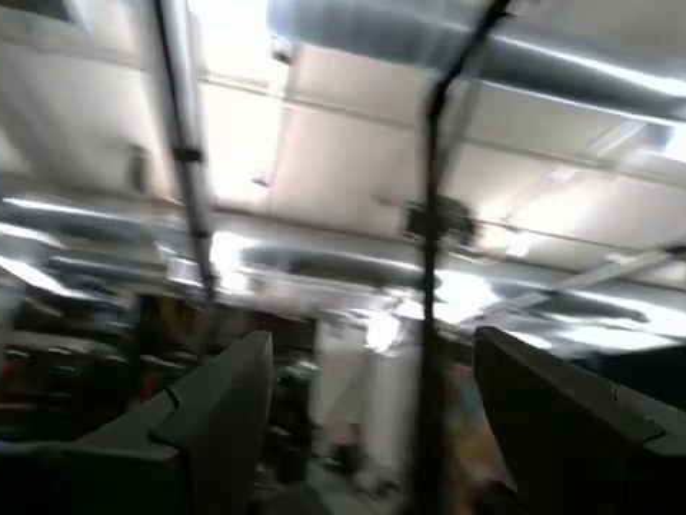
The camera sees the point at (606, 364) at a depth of 3030 mm.
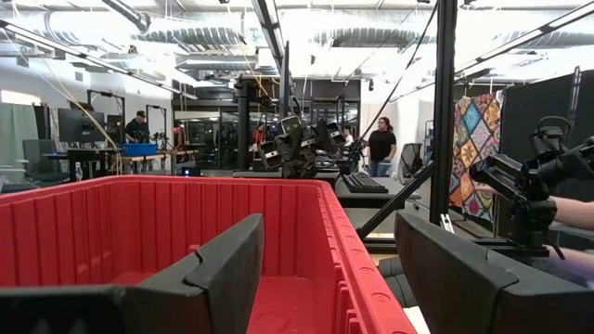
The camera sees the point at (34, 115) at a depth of 4562 mm.
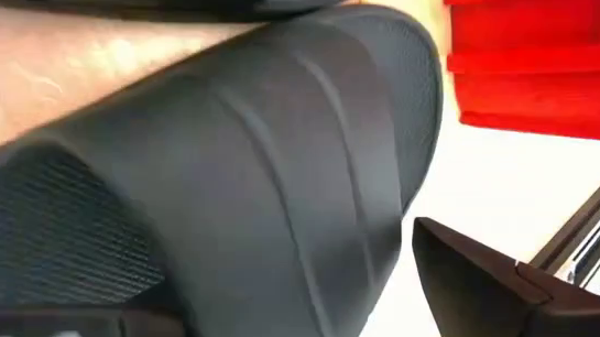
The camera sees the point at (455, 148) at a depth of 190 mm.
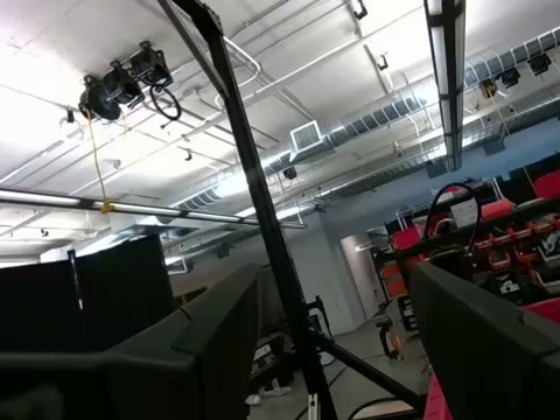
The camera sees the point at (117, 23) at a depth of 2099 mm.
